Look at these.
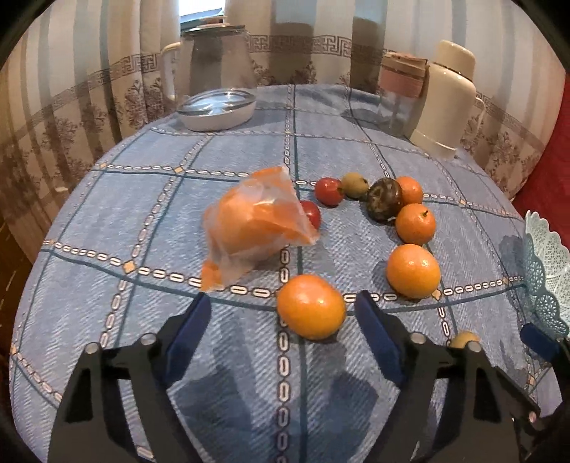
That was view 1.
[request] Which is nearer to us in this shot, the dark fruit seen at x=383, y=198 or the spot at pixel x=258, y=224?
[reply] The spot at pixel x=258, y=224.
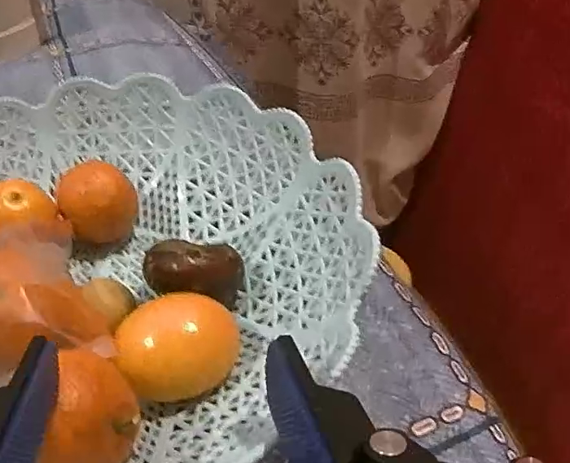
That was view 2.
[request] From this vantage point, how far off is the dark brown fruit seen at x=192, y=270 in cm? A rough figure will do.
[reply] Roughly 18 centimeters.
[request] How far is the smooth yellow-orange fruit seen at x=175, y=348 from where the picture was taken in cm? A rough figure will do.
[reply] Roughly 15 centimeters.
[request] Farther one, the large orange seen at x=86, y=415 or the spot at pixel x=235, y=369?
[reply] The spot at pixel x=235, y=369.
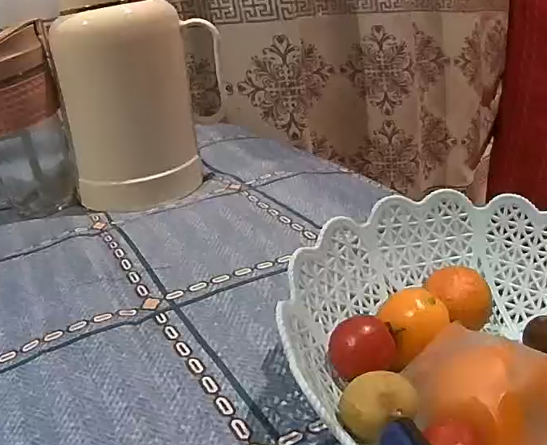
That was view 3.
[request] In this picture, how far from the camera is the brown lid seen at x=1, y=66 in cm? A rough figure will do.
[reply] Roughly 35 centimeters.
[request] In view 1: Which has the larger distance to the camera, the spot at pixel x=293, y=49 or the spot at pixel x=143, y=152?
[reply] The spot at pixel x=293, y=49.
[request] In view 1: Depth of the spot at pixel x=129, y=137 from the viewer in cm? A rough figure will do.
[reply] Roughly 27 centimeters.
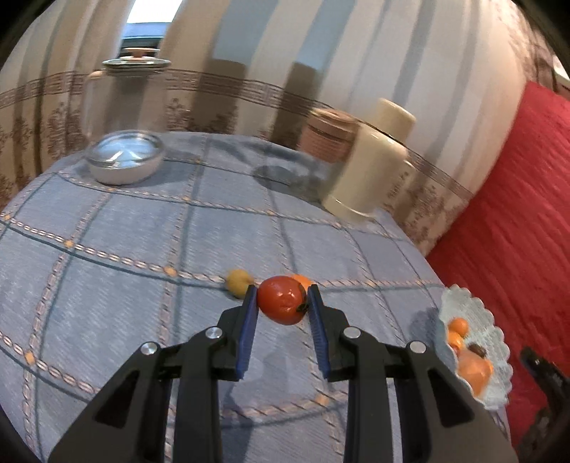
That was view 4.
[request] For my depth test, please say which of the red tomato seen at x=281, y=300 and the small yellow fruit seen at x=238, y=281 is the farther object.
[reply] The small yellow fruit.
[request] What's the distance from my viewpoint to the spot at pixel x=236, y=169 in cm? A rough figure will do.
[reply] Roughly 41 centimeters.
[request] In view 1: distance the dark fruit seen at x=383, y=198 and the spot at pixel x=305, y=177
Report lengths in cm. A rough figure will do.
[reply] Roughly 9 centimeters.
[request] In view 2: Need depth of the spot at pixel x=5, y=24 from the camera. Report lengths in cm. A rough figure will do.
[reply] Roughly 38 centimeters.
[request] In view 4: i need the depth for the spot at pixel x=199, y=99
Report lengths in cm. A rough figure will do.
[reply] Roughly 42 centimeters.
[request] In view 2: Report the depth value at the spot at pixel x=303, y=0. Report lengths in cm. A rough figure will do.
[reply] Roughly 72 centimeters.
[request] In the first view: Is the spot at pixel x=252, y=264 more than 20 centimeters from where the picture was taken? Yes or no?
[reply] No.
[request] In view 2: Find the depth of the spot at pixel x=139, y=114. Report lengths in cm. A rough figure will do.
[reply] Roughly 25 centimeters.
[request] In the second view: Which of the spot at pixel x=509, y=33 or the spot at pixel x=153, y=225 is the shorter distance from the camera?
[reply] The spot at pixel x=153, y=225.
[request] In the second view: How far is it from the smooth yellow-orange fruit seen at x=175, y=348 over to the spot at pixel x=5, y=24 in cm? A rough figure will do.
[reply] Roughly 38 centimeters.
